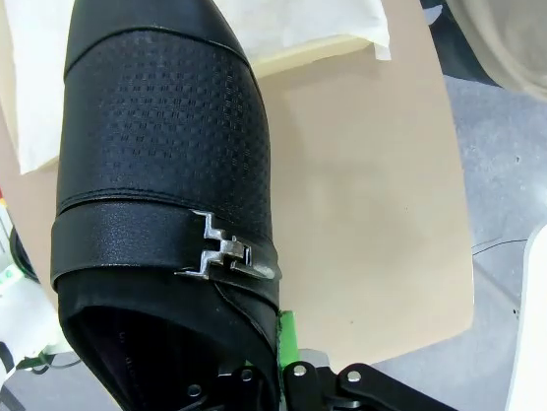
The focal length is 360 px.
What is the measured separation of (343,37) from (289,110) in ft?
0.456

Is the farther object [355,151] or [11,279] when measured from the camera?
[11,279]

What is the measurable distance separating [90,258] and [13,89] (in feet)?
1.340

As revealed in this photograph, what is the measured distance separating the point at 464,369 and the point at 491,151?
110.9 cm

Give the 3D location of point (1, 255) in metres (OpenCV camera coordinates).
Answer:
(-0.558, 0.100, 0.577)

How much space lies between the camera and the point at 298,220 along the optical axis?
0.412m

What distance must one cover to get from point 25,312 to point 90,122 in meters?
0.603

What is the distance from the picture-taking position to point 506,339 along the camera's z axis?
149.2 cm

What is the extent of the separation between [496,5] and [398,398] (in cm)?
46.6

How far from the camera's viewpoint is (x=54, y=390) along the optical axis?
1.573m

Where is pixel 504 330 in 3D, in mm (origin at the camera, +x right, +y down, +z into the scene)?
(1180, 633, 1478)

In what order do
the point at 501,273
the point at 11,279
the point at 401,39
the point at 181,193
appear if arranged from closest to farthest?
the point at 181,193, the point at 401,39, the point at 11,279, the point at 501,273

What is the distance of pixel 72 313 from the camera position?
0.087m

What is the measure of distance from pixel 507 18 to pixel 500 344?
1751 mm

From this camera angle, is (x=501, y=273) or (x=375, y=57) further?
(x=501, y=273)

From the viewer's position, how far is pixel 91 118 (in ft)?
0.339

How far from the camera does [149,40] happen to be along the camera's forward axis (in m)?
0.109

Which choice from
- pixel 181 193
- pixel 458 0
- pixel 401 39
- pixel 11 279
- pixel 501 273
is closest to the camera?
pixel 181 193

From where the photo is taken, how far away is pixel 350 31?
0.799 feet

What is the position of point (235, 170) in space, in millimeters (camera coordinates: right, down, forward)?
(-13, -12, 117)

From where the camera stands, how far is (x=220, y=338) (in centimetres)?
9.3

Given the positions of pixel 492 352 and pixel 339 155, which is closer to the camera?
pixel 339 155

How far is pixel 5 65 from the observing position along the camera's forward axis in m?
0.332
